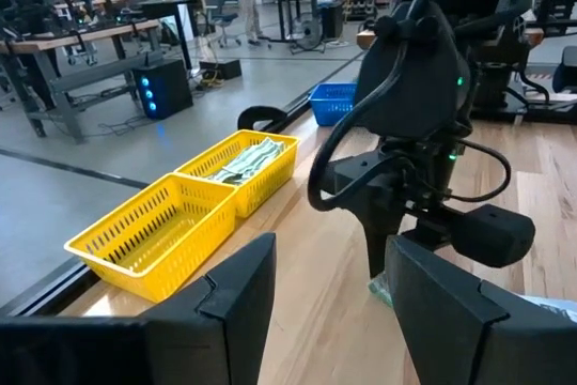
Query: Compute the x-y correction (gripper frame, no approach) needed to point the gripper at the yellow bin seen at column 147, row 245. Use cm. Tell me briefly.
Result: It's 19.9cm to the left and 14.3cm down.
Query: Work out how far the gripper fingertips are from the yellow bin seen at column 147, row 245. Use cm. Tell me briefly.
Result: Close to 36.7cm.
